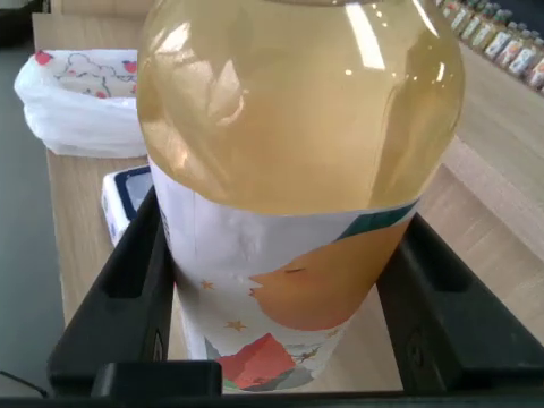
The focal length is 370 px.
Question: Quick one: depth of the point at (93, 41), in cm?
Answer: Its depth is about 76.6cm.

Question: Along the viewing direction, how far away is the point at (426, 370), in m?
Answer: It's roughly 0.080m from the lens.

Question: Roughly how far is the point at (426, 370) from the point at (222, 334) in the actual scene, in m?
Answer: I get 0.051m.

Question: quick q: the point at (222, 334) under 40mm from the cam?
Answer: no

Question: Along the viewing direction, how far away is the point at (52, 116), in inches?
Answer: 18.9in or so.

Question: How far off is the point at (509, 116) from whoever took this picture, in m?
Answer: About 0.378m.

